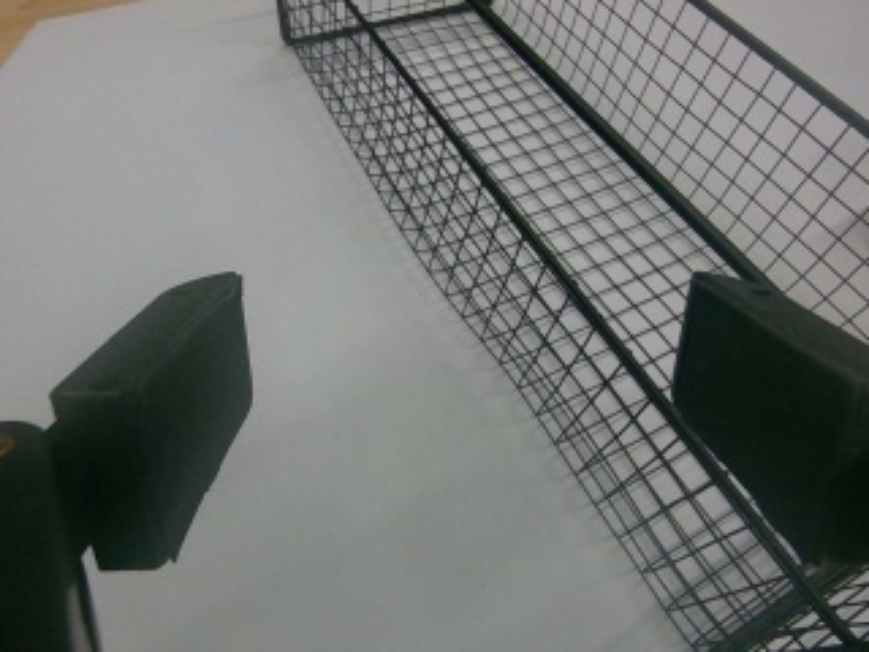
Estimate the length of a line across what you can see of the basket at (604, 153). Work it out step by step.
Physical span ≈ 16.9 cm
Opposite edges: (506, 374), (864, 123)
Span in pixels = √((864 - 506)² + (374 - 123)²) = 437 px
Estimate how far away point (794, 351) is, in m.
0.08
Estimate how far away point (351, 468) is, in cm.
21.9
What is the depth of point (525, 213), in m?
0.29
